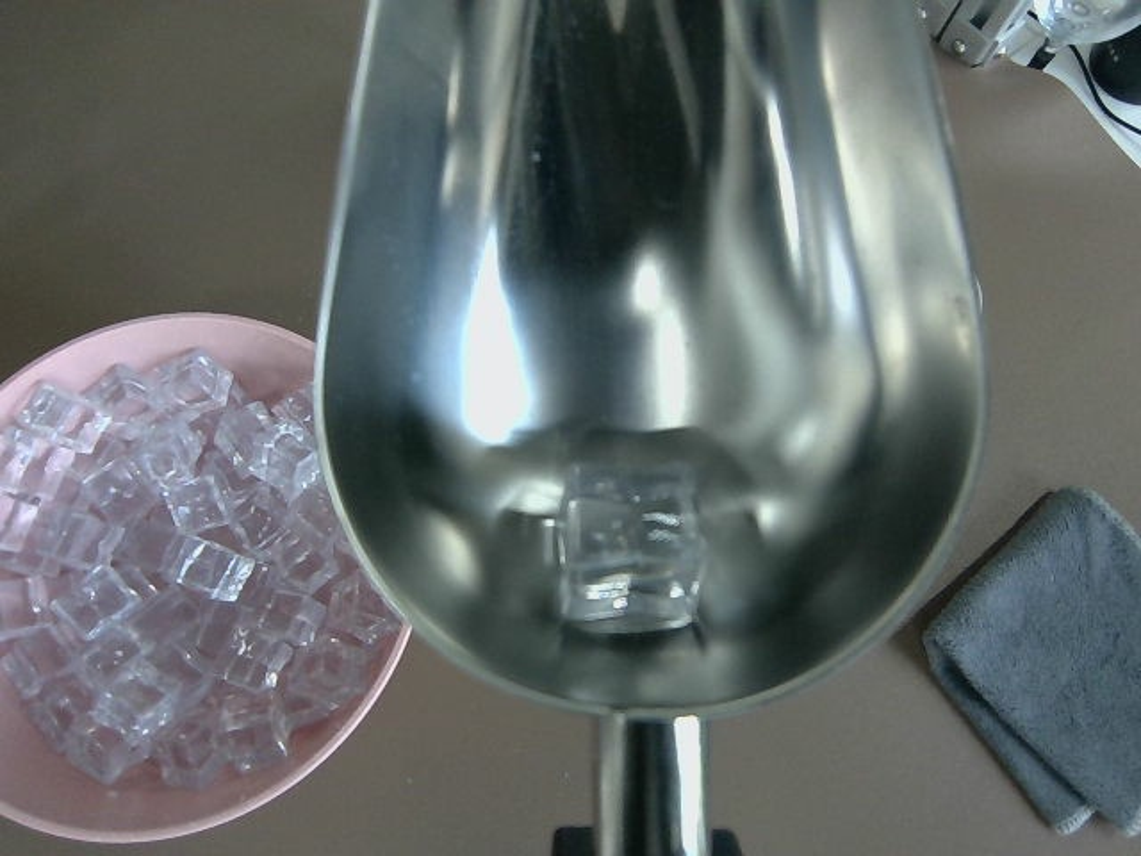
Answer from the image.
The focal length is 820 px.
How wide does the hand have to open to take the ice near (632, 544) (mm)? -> approx. 24 mm
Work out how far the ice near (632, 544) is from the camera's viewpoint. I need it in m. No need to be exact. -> approx. 0.14 m
